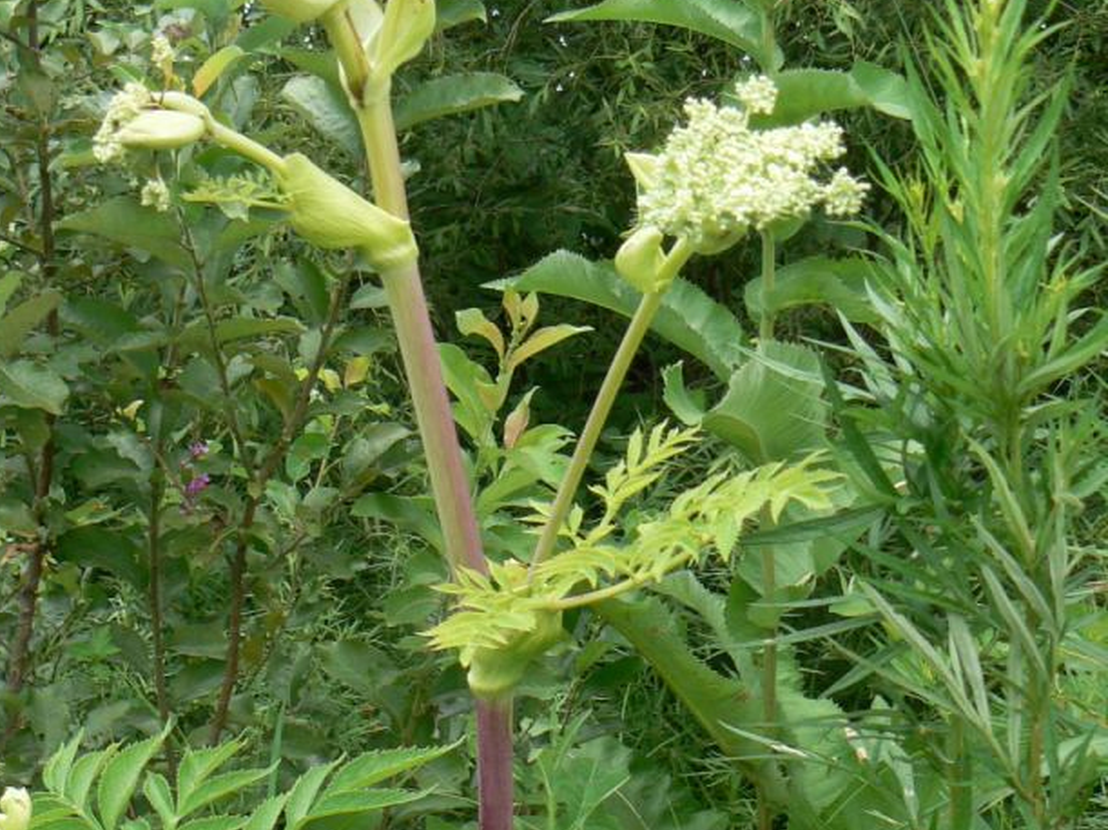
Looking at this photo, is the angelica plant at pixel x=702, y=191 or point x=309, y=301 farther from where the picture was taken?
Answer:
point x=309, y=301
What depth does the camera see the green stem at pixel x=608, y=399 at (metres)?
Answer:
1.12m
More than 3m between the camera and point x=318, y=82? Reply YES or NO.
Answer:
NO
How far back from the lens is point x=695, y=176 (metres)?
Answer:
1.07m
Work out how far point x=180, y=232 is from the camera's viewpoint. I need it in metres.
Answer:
1.67m
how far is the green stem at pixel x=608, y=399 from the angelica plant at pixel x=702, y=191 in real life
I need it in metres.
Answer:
0.10m
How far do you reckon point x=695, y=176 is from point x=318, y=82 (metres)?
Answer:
0.57m
